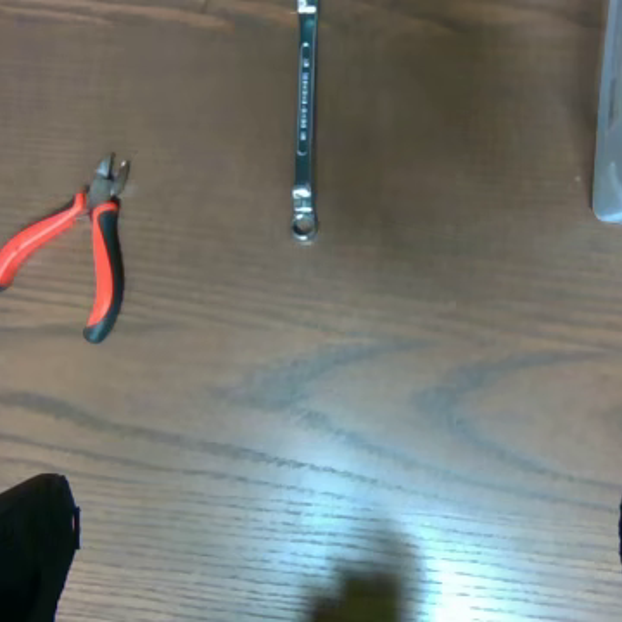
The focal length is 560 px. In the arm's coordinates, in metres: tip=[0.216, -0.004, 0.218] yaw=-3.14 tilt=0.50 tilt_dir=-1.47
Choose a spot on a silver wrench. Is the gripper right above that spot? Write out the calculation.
Silver wrench: at (304, 218)
Spot straight below the gripper: (368, 387)
Gap right in the image ≈ -0.038 m
Gap up in the image ≈ 0.097 m
Image right, in the arm's axes = (cos(yaw), sin(yaw)) = (cos(-3.14), sin(-3.14)) = (-1.000, -0.002)
Image up, in the arm's axes = (-sin(yaw), cos(yaw)) = (0.002, -1.000)
Move = gap right × image right + gap up × image up = -0.038 × (-1.000, -0.002) + 0.097 × (0.002, -1.000) = (0.038, -0.097) m
New position = tip + move = (0.216, -0.004) + (0.038, -0.097) = (0.254, -0.101) m
Distance to move = √(0.038² + (-0.097)²) = 0.104 m
Lined up (within 0.02 m)? 0.104 ≥ 0.02, so no
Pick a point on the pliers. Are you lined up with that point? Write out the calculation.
Pliers: at (94, 204)
Spot straight below the gripper: (368, 387)
Gap right in the image ≈ -0.165 m
Gap up in the image ≈ 0.105 m
Image right, in the arm's axes = (cos(yaw), sin(yaw)) = (cos(-3.14), sin(-3.14)) = (-1.000, -0.002)
Image up, in the arm's axes = (-sin(yaw), cos(yaw)) = (0.002, -1.000)
Move = gap right × image right + gap up × image up = -0.165 × (-1.000, -0.002) + 0.105 × (0.002, -1.000) = (0.165, -0.105) m
New position = tip + move = (0.216, -0.004) + (0.165, -0.105) = (0.381, -0.109) m
Distance to move = √(0.165² + (-0.105)²) = 0.196 m
Lined up (within 0.02 m)? 0.196 ≥ 0.02, so no
